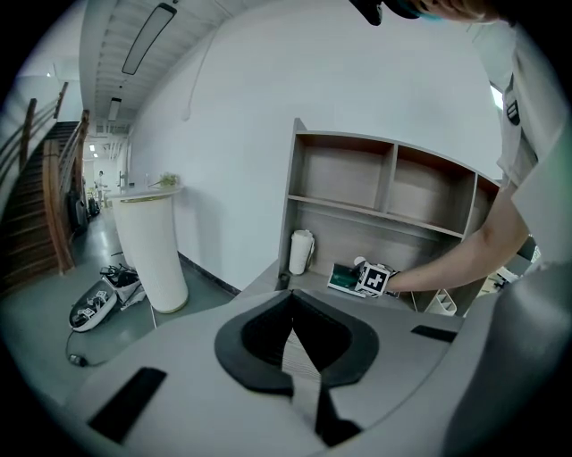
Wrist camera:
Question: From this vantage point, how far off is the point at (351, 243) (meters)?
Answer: Approximately 0.515 meters.

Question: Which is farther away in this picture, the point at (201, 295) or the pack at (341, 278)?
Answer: The point at (201, 295).

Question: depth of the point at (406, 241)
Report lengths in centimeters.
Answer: Approximately 42.6 centimeters.

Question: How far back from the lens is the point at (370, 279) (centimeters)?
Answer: Approximately 30.7 centimeters.

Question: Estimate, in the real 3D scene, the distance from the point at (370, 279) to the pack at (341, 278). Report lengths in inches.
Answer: Approximately 7.1 inches.

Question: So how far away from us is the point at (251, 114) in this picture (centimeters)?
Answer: Approximately 56.1 centimeters.

